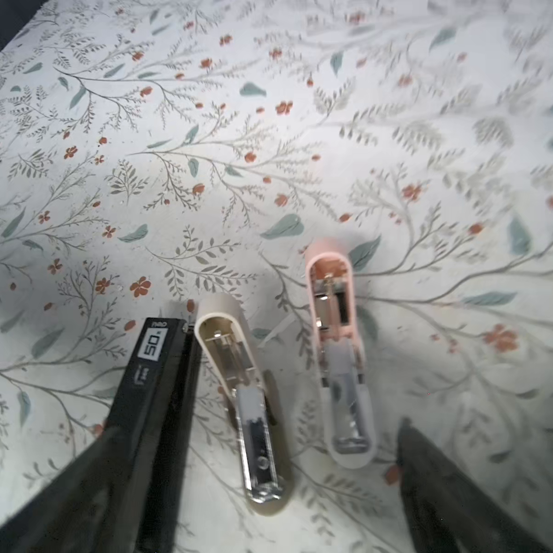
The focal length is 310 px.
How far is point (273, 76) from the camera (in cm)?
31.6
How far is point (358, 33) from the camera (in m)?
0.314
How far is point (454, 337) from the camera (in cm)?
18.2
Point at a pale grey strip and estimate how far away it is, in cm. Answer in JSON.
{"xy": [249, 408], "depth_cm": 17.1}
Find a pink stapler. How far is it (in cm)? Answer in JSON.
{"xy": [339, 354], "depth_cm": 16.9}
